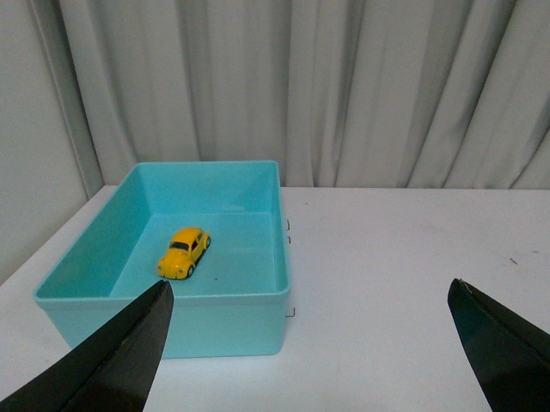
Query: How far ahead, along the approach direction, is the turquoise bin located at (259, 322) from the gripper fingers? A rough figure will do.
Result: 16 cm.
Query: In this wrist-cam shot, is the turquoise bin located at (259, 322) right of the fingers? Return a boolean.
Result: False
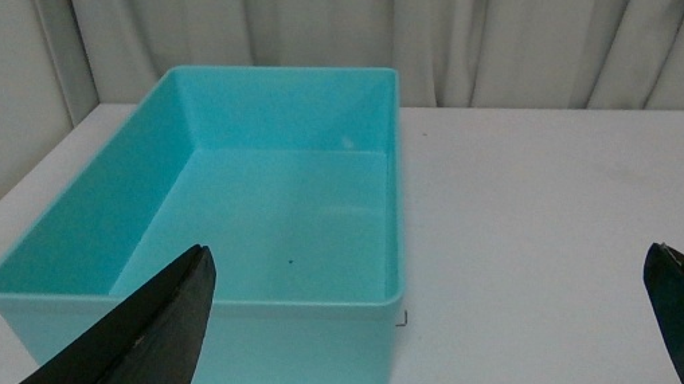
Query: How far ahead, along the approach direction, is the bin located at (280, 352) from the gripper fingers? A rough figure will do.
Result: 13 cm.
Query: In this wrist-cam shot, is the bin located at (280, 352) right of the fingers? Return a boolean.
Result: False
